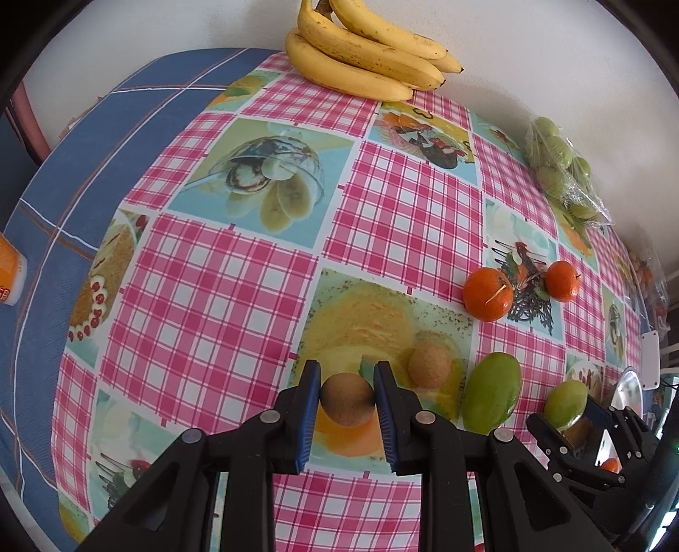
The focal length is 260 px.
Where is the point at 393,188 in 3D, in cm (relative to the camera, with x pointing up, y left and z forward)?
(8.8, -3.9, 19.2)

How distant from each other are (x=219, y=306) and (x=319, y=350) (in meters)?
0.065

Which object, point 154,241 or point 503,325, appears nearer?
point 154,241

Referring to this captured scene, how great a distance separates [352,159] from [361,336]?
5.58 inches

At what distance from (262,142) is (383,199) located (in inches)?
4.43

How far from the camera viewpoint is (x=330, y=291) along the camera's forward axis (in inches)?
6.19

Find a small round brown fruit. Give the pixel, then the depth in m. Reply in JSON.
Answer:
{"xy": [346, 398], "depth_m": 0.104}

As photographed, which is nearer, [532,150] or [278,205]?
[278,205]

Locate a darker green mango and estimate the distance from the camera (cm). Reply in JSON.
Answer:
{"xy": [491, 392], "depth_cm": 12.9}

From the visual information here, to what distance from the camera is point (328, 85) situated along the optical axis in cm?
21.9

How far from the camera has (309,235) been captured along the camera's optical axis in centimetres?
16.5

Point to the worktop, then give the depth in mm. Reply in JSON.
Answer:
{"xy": [211, 305], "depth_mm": 141}

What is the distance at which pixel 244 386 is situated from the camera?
132 mm

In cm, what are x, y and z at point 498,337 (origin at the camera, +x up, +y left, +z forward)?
(-2.9, -11.9, 17.4)

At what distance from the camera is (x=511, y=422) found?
15.6 centimetres

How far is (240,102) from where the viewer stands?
0.196 m

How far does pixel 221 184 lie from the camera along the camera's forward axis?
6.46 inches

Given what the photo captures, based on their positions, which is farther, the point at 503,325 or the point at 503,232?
the point at 503,232

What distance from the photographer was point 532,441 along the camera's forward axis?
0.510ft

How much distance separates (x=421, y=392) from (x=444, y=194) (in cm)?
16.3
